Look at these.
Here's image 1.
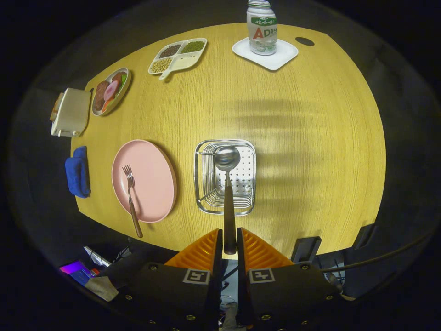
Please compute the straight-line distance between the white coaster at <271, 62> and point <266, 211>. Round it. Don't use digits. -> Thirty-seven centimetres.
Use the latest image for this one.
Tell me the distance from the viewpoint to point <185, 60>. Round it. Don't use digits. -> Twenty-eight centimetres.
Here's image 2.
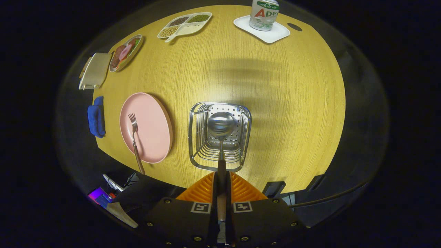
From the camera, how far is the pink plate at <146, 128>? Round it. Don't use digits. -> Twenty-five centimetres.
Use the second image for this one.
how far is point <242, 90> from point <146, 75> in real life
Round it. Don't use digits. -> Twenty-seven centimetres.
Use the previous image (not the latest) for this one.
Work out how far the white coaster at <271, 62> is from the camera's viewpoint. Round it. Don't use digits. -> Twenty-four centimetres.
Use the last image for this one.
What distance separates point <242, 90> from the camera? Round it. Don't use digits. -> Twenty-one centimetres.
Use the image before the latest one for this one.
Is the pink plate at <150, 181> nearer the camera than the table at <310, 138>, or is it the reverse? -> The table.
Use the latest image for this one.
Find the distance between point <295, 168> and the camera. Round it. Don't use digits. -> Twenty-three centimetres.
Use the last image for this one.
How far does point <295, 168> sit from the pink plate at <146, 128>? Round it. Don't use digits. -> Forty-two centimetres.
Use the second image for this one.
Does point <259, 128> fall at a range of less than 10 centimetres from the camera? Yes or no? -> No.
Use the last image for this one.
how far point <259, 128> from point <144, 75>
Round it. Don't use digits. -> Thirty-six centimetres.
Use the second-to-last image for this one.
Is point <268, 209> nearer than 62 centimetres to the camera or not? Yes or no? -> Yes.
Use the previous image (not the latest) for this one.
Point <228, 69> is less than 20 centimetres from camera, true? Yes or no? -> No.
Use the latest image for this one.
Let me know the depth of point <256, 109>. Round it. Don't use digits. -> Twenty-two centimetres.
